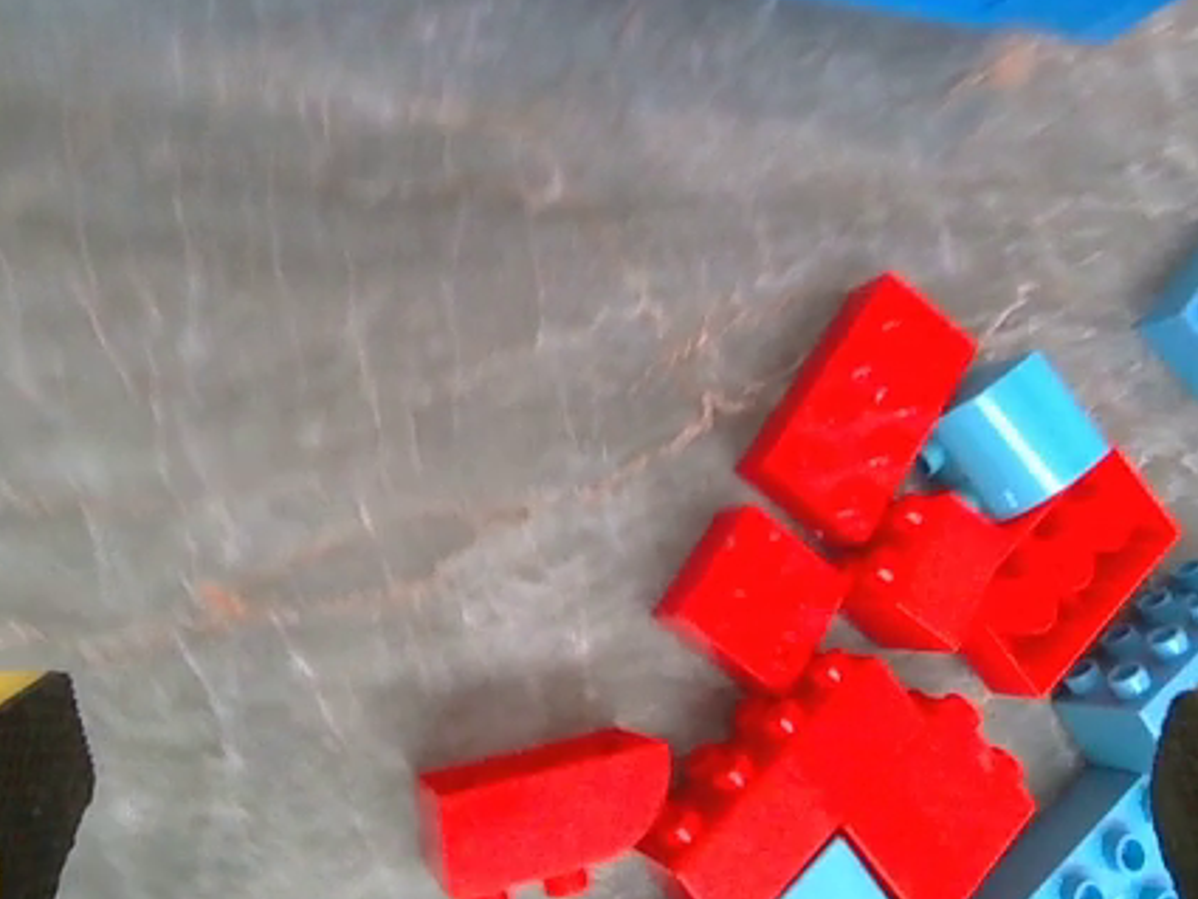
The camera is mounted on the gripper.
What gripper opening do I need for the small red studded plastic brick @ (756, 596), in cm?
3.5

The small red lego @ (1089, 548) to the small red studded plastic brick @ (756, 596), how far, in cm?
9.3

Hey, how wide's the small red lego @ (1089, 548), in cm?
2.9

